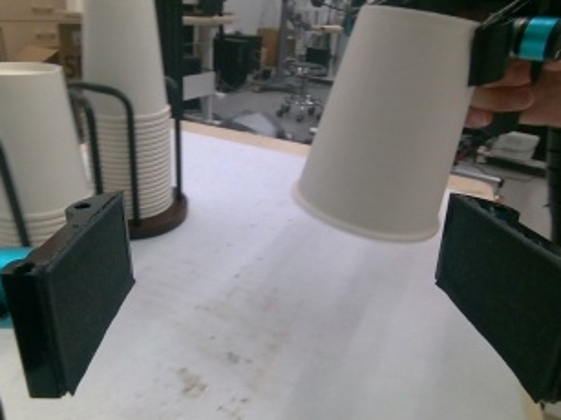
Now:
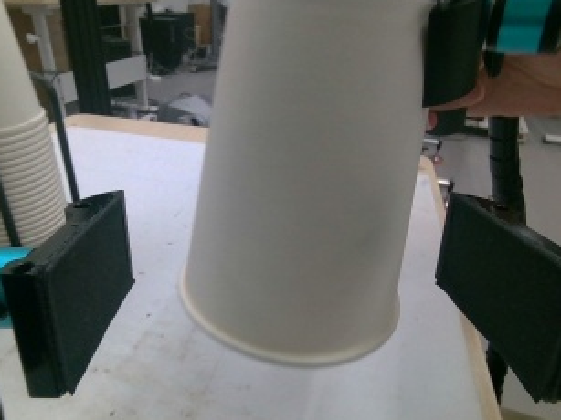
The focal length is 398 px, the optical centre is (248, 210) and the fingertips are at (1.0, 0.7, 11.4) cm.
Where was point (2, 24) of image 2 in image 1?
[153, 34]
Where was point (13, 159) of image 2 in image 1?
[147, 140]
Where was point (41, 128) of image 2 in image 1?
[166, 119]
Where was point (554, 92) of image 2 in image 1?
out of view
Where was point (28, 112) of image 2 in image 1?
[160, 104]
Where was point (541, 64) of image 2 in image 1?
out of view
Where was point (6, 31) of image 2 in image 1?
[155, 38]
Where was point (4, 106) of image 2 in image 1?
[146, 98]
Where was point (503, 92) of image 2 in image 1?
[555, 104]
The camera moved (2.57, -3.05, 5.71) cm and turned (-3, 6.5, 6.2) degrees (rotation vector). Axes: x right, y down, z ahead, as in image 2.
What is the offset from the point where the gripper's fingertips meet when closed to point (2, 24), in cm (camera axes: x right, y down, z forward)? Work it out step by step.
Match in image 1: (153, 34)
Lens distortion: small
Corrected for the turn = (153, 34) rotated by (3, -6.5, -6.2) degrees = (80, 16)
Shift in x = 80 - 2 = 78 px
Pixels from centre = 80 - 248 = -168 px
Depth = (focal length * move right - pixels from centre * move ahead) / shift = (398 * 2.57 - (-168) * 5.71) / 78 = (1022.86 - (-959.28)) / 78 = 1982.14 / 78 = 25.4 cm
Right of the camera ~ -15.9 cm
Down from the camera ~ -12.0 cm
Offset = (right, down, depth) - fingertips = (-15.9, -12.0, 25.4) - (1.0, 0.7, 11.4) = (-16.9, -12.7, 14.0) cm
Between the fingers? no
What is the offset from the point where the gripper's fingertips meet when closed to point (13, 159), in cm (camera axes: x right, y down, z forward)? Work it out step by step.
Match in image 1: (147, 140)
Lens distortion: small
Corrected for the turn = (147, 140) rotated by (3, -6.5, -6.2) degrees = (87, 130)
Shift in x = 87 - 13 = 74 px
Pixels from centre = 87 - 248 = -161 px
Depth = (focal length * move right - pixels from centre * move ahead) / shift = (398 * 2.57 - (-161) * 5.71) / 74 = (1022.86 - (-919.31)) / 74 = 1942.17 / 74 = 26.2 cm
Right of the camera = (x - centre x) * depth / focal length = (13 - 248) * 26.2 / 398 = -15.5 cm
Down from the camera = (y - centre y) * depth / focal length = (159 - 210) * 26.2 / 398 = -3.4 cm
Offset = (right, down, depth) - fingertips = (-15.5, -3.4, 26.2) - (1.0, 0.7, 11.4) = (-16.5, -4.1, 14.8) cm
Between the fingers? no
